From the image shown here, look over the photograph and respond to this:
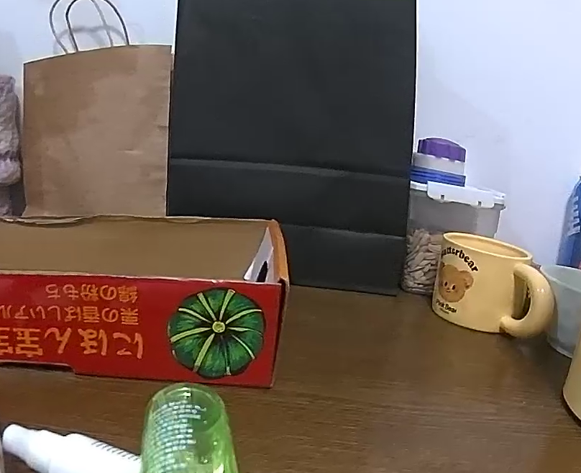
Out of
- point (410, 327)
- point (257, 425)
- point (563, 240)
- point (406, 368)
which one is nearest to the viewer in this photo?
point (257, 425)

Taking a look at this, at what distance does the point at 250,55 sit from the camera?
0.55m

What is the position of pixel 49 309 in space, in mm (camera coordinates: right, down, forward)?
(-150, 42, 309)

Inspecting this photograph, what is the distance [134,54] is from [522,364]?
1.738ft

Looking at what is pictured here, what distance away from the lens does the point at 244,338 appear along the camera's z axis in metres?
0.32

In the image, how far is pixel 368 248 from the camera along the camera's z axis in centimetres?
56.9

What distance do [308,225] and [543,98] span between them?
377 mm

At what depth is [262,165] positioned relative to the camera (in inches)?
22.22

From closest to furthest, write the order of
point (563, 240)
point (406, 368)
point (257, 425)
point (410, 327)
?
point (257, 425) < point (406, 368) < point (410, 327) < point (563, 240)

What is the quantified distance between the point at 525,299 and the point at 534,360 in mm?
78

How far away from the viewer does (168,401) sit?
0.15 m

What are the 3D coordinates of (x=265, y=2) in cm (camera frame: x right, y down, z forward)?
(-1.6, -25.4, 53.8)

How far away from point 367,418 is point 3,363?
0.25 meters

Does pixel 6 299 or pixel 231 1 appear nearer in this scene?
pixel 6 299

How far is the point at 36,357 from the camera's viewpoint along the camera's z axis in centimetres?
31.7

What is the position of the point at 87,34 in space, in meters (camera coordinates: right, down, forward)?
(-0.254, -0.285, 0.652)

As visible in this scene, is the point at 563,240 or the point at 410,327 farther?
the point at 563,240

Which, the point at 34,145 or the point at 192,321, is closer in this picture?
the point at 192,321

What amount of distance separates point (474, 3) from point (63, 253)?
0.59 metres

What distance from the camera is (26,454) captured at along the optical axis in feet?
0.67

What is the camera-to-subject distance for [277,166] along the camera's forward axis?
1.849 ft

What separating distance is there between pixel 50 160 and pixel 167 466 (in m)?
0.59

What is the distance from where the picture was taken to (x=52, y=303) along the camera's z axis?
1.011 ft
